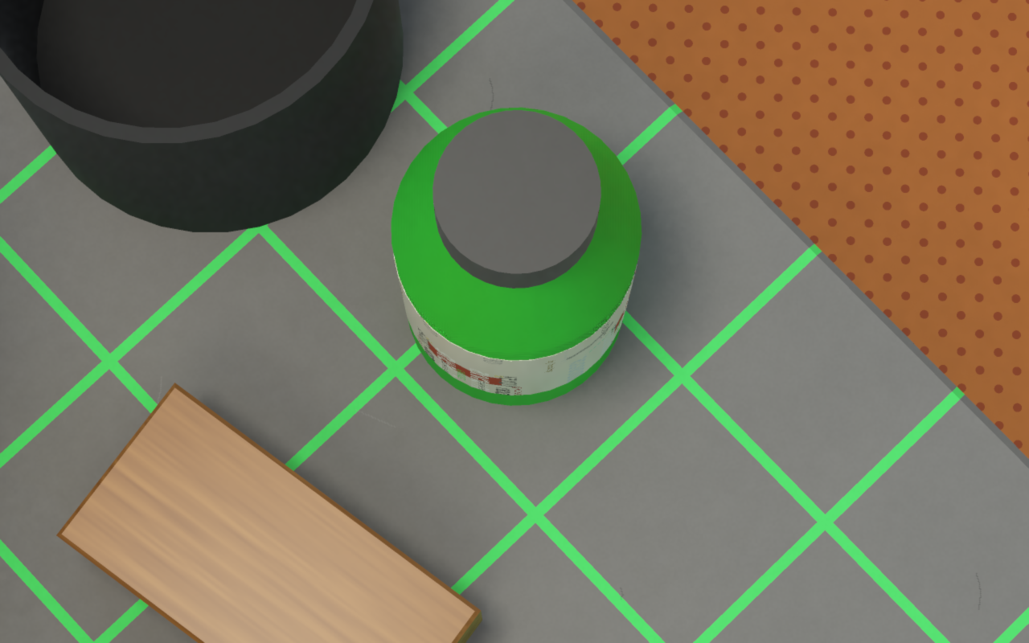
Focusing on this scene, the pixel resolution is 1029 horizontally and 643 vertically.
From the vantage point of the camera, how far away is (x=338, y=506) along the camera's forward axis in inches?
19.17

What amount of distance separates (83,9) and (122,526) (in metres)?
0.121

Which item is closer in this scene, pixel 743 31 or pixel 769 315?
pixel 769 315

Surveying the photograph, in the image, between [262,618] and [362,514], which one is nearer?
[262,618]

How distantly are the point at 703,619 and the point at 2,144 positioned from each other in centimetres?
18.4

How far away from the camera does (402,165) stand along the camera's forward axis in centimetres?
53.2

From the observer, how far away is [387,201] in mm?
530

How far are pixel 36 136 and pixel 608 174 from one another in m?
0.146

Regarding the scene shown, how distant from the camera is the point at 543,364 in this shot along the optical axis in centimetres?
47.3

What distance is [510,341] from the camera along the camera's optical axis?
45.4 centimetres

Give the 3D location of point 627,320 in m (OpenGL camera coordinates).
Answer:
(0.024, 0.000, -0.525)

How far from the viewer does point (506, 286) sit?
17.34 inches

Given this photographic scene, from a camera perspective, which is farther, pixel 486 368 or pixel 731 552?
pixel 731 552

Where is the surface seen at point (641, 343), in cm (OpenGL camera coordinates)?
(2.7, -0.5, -52.4)

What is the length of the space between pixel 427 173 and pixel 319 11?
3.70 inches

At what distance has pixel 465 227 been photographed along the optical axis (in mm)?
430

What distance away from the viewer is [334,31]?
533 millimetres
